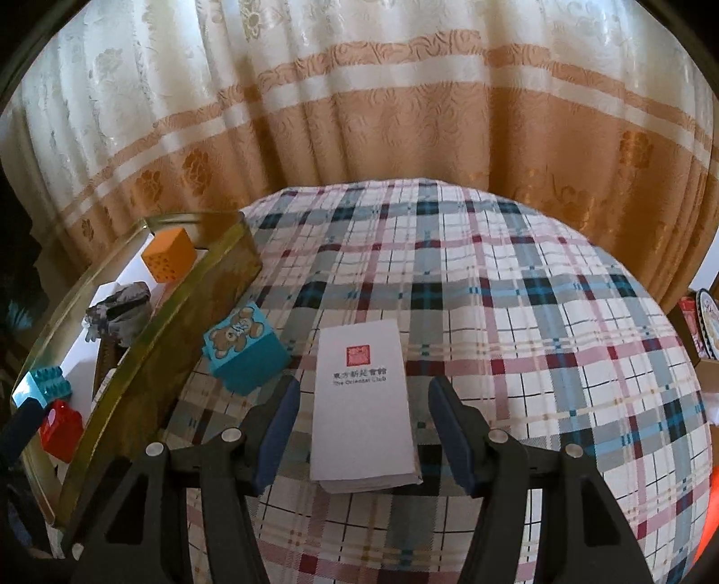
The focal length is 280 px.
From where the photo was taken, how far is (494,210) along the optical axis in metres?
0.224

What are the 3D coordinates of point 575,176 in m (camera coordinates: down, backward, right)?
(-0.222, -0.317, 0.354)

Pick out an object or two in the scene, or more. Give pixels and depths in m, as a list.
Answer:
- white box (364, 404): 0.108 m
- teal bear block (245, 351): 0.132 m
- plaid-covered worktop (517, 315): 0.153 m

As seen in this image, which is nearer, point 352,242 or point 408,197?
point 352,242

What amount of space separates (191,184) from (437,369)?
1.526 feet

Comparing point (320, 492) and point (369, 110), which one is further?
point (369, 110)

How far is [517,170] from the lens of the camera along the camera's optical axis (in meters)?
0.299

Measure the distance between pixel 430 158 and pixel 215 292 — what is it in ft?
0.946

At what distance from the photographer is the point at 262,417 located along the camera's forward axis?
84 millimetres

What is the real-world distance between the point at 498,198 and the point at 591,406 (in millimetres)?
215

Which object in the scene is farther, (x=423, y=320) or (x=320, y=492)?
(x=423, y=320)

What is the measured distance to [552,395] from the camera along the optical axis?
0.114 m

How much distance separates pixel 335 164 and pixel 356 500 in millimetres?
373

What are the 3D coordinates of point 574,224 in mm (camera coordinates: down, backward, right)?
(-152, -371, 380)

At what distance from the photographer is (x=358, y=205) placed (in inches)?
10.42

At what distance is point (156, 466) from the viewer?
5.3 centimetres

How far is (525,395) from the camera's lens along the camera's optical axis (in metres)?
0.119

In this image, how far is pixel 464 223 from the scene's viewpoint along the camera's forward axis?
0.219 meters
